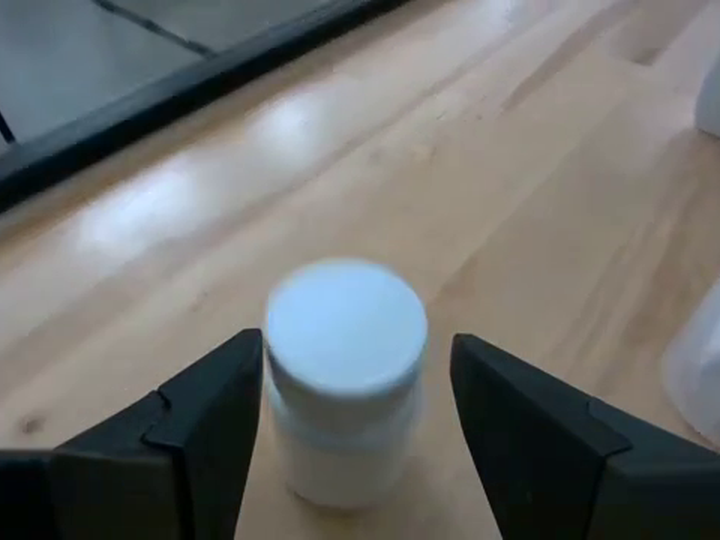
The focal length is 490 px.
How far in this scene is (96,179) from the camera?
0.246m

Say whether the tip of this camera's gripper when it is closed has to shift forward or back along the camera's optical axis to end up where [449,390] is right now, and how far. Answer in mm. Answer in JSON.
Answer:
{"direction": "forward", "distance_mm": 66}

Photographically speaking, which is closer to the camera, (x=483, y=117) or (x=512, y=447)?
(x=512, y=447)

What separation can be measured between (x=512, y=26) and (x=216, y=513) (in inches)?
15.90

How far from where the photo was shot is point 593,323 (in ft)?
0.650

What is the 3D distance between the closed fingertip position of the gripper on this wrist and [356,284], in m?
0.019

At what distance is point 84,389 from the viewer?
0.551 feet

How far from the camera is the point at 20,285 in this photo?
198 millimetres

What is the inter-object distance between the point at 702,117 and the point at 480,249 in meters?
0.166

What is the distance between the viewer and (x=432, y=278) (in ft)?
0.689

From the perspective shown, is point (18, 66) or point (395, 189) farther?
point (18, 66)

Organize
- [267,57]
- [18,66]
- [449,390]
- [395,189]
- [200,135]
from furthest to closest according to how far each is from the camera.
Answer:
[18,66] > [267,57] > [200,135] > [395,189] > [449,390]

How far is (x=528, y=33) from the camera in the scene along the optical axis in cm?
37.1

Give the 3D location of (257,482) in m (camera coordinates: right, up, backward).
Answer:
(-0.033, -0.067, -0.151)

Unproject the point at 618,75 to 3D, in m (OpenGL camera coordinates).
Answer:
(0.168, 0.127, -0.331)

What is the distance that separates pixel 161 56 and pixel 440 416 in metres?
2.351

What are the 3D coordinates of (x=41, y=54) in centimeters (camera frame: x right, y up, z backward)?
(-144.6, 97.9, -208.2)

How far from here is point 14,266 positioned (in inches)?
8.05

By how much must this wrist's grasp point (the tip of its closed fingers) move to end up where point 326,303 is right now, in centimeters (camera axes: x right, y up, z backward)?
(-0.9, 1.2, -0.5)

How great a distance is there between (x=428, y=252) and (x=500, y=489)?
14.1 cm

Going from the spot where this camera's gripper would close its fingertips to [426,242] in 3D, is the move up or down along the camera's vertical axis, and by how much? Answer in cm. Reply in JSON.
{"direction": "up", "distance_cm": 3.3}

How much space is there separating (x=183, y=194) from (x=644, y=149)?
24.8cm

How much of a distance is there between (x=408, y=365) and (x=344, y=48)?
0.304 meters

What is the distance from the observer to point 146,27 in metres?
2.299

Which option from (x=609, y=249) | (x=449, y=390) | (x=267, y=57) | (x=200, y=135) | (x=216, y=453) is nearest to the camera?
(x=216, y=453)

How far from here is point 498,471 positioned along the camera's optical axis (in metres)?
0.087

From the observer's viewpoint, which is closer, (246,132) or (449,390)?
(449,390)
